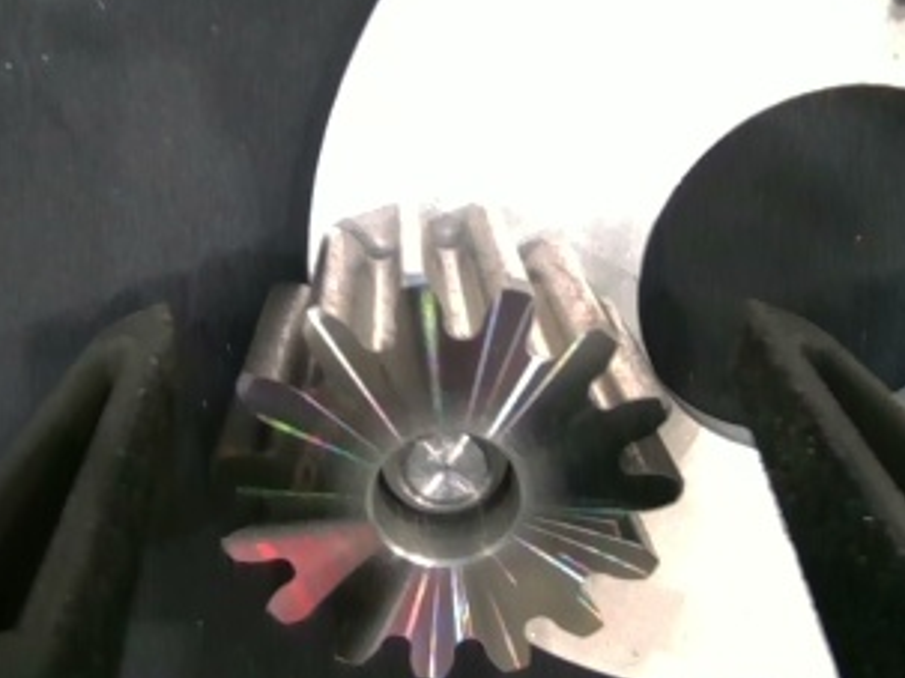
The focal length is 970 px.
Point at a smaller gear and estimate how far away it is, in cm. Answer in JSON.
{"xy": [443, 452], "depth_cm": 11.0}
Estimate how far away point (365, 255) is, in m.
0.117
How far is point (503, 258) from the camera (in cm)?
10.9
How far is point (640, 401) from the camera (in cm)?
10.1
